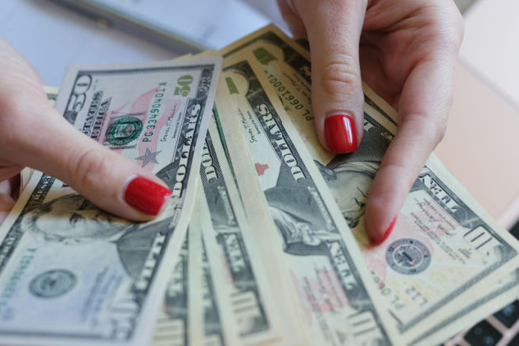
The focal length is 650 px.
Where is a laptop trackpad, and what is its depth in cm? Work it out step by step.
Pixel: (492, 143)
Opposite edges: (457, 66), (515, 198)
Span in the image = √((515 - 457)² + (198 - 66)²) = 144 px
True span ≈ 7.6 cm
Distance = focal length · true span / span in the image = 650 · 7.6 / 144 = 34.3 cm
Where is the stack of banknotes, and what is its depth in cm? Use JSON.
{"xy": [224, 252], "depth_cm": 25.6}
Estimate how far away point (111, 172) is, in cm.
24.6
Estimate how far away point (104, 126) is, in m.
0.296
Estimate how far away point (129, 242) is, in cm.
25.1
